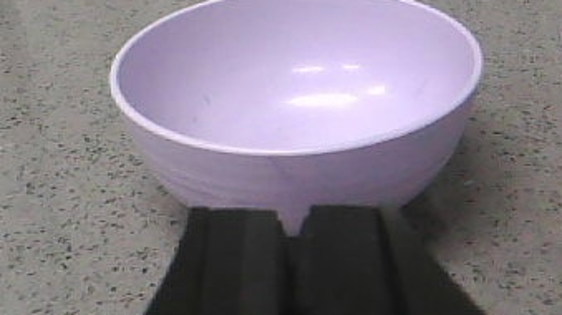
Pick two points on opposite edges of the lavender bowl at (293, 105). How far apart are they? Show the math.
Physical size ≈ 12.2 cm
Opposite edges: (137, 146), (481, 57)
Size in the image = √((481 - 137)² + (146 - 57)²) = 355 px
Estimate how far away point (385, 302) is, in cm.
9.0
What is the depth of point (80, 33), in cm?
48.0
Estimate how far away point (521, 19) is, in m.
0.469
